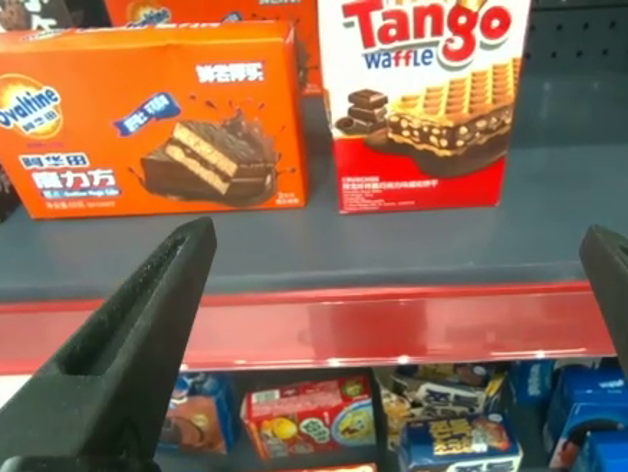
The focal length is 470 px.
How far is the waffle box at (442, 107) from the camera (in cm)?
24.2
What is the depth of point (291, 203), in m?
0.284
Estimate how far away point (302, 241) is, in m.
0.265
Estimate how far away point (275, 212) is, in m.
0.286
